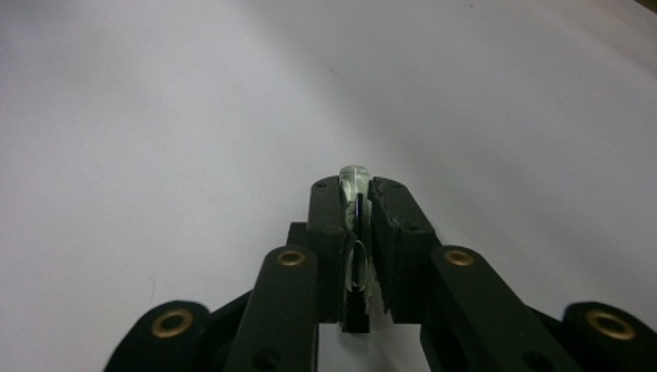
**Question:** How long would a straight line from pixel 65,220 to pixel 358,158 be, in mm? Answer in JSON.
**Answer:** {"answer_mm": 106}

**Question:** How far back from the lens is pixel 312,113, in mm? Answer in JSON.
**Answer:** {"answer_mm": 133}

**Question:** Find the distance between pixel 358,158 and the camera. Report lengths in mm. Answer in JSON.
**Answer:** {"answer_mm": 124}

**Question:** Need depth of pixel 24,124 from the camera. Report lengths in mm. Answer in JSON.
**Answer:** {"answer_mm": 135}

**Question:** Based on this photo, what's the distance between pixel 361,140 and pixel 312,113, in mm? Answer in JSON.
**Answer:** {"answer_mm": 23}

